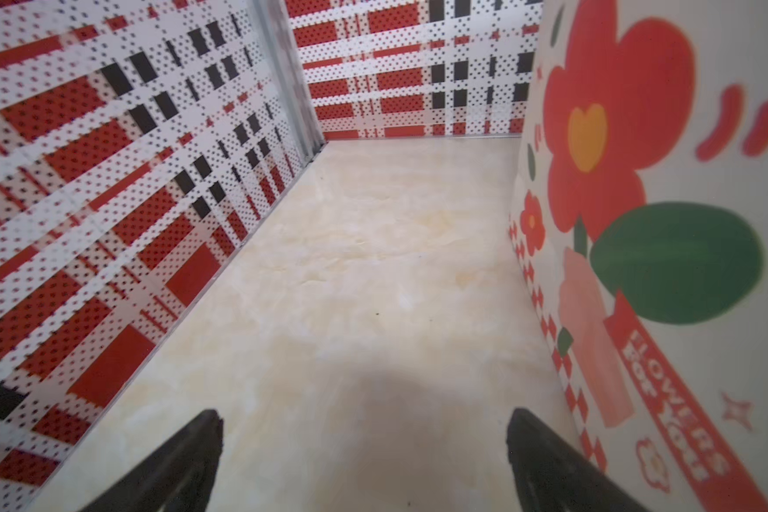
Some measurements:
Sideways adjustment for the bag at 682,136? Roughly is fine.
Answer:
0.09 meters right, more or less.
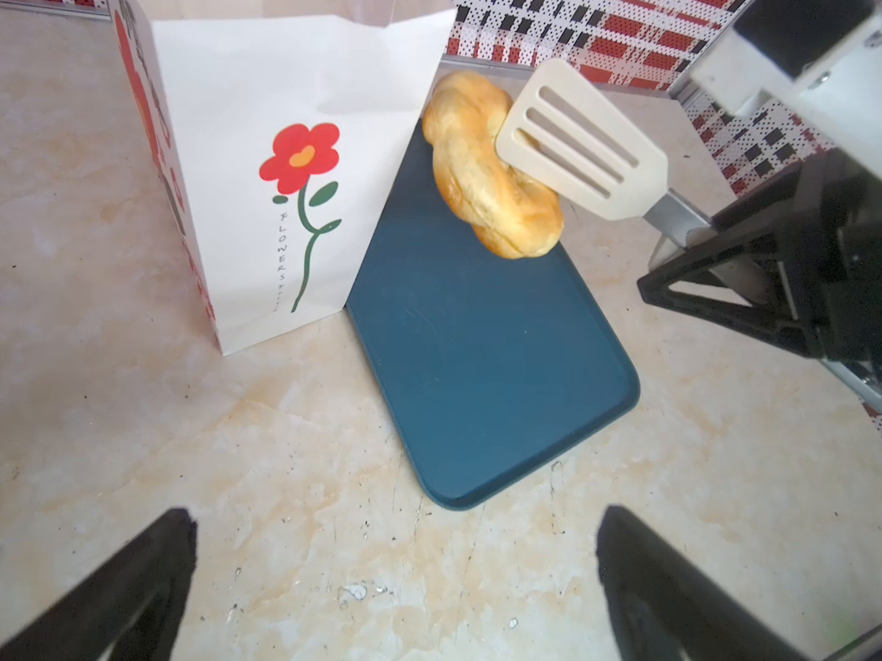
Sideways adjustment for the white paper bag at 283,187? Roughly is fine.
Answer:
0.05 meters left, more or less.
